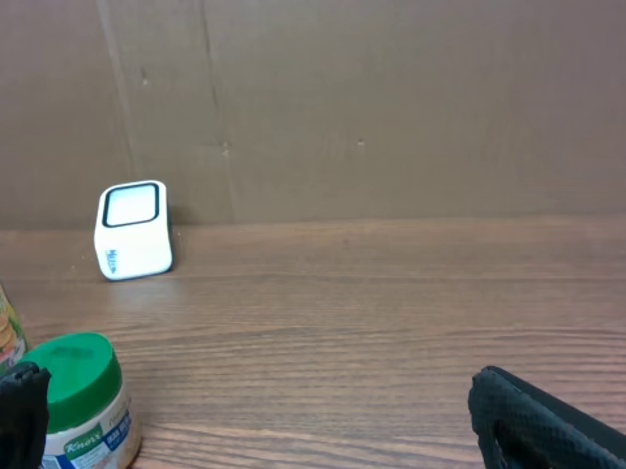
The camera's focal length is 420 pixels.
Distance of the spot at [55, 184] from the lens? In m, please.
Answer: 0.650m
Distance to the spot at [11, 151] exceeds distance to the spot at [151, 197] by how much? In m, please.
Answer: 0.090m
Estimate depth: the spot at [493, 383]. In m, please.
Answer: 0.091m
